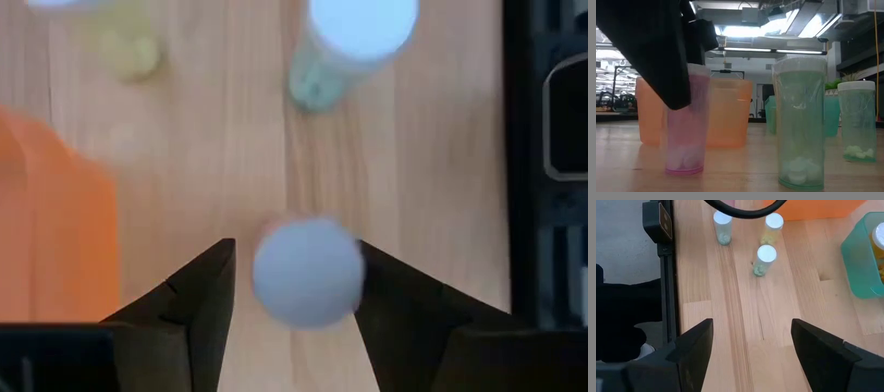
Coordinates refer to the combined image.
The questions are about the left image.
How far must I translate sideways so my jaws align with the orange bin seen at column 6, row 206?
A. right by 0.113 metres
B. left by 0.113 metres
B
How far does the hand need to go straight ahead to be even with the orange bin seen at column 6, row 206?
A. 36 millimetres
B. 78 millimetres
A
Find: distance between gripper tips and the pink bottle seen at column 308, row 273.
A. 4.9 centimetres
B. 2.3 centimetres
B
